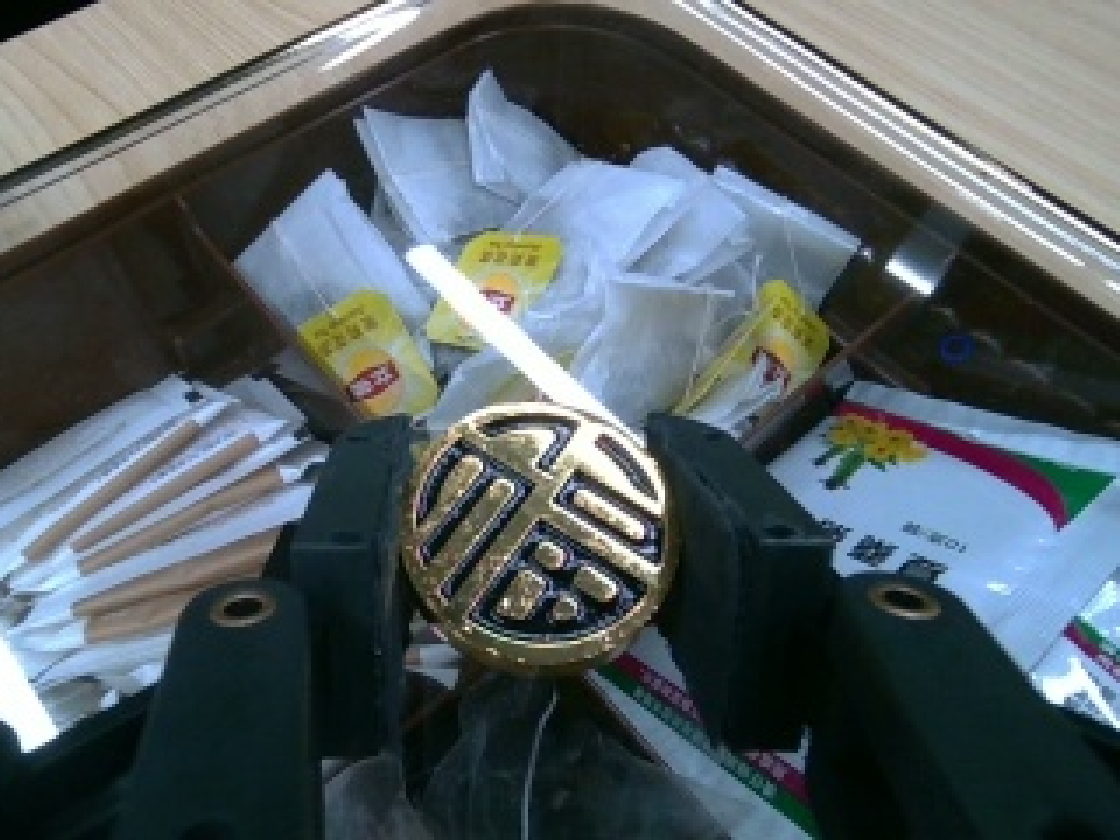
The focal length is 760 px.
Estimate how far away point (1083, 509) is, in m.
0.142
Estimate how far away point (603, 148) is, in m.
0.217
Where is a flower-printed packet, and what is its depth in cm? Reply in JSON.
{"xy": [950, 474], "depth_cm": 15.6}
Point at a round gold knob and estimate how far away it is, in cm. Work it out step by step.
Location: (540, 526)
Endpoints: (540, 404), (540, 666)
Apparent span = 666 − 404 = 262 px
Actual span ≈ 3.1 cm
Distance = focal length × actual span ÷ apparent span = 760 × 3.1 ÷ 262 = 9.0 cm
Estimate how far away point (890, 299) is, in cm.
17.7
